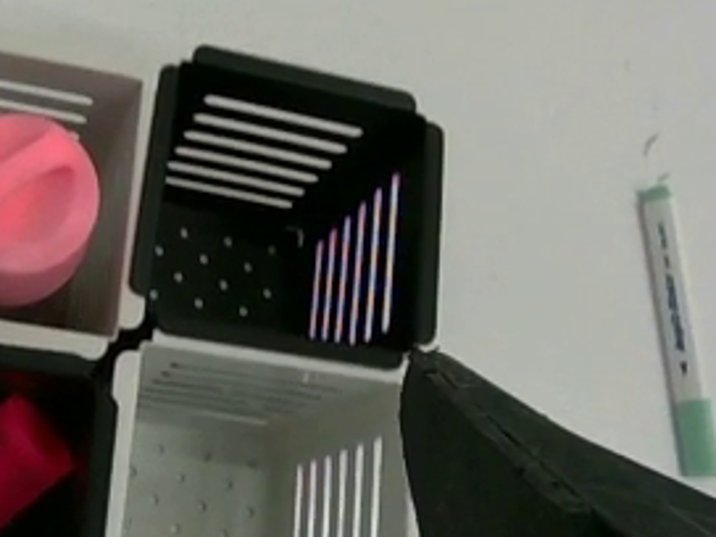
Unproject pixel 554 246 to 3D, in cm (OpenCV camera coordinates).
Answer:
(7.9, -1.0, 44.7)

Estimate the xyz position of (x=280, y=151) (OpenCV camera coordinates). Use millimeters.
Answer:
(-26, -38, 338)

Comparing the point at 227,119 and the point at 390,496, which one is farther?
the point at 227,119

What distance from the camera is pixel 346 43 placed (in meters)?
0.437

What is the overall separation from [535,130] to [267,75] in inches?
7.68

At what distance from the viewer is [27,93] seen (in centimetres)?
28.7

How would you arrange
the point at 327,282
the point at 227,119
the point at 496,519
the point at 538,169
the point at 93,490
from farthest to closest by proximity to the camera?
the point at 538,169, the point at 327,282, the point at 227,119, the point at 93,490, the point at 496,519

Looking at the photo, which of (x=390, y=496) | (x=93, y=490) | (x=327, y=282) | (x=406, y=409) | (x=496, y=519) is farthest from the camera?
(x=327, y=282)

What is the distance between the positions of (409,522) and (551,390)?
0.543 ft

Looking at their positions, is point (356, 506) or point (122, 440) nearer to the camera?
point (122, 440)

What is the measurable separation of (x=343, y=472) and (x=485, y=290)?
13.5 cm

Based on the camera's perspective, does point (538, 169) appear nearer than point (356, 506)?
No

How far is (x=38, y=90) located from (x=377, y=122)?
0.101m

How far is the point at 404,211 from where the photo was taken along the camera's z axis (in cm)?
31.3

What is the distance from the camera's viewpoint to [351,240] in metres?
0.350

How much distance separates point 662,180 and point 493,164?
0.272ft

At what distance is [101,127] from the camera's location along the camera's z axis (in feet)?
0.994

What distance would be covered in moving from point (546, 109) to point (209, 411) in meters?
0.216

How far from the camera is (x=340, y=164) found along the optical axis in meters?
0.342

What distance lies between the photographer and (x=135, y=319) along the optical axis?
25.8 centimetres

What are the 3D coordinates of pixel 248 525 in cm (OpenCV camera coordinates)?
(-3.8, 8.9, 35.9)

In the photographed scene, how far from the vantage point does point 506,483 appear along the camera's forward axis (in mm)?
106

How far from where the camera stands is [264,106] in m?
0.309
